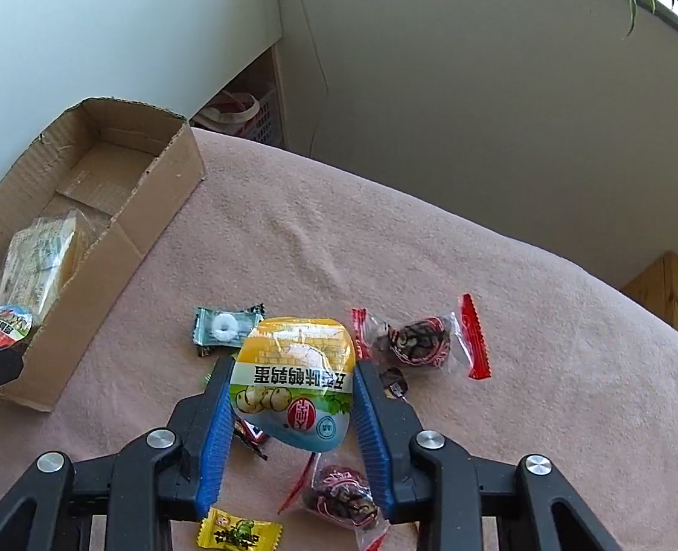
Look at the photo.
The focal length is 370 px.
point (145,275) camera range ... 0.260 m
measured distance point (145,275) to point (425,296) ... 0.211 m
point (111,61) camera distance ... 0.336 m
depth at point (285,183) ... 0.297 m
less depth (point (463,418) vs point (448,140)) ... point (463,418)
